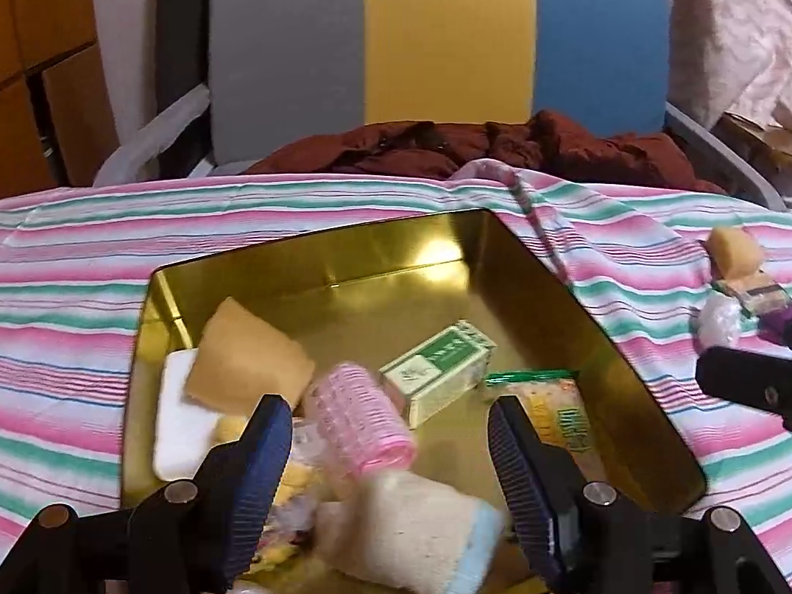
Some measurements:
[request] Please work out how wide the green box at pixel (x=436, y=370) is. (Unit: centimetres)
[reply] Approx. 4.1 cm
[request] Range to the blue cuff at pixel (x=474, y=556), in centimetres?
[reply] Approx. 15.9 cm
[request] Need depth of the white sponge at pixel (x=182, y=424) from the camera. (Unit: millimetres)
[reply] Approx. 234 mm
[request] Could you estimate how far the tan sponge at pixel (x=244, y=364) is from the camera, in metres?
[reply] Approx. 0.233 m
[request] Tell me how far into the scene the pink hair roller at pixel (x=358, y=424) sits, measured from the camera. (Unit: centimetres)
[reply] Approx. 22.4 cm
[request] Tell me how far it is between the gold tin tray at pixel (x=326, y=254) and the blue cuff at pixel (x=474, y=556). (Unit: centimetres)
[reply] Approx. 24.5 cm
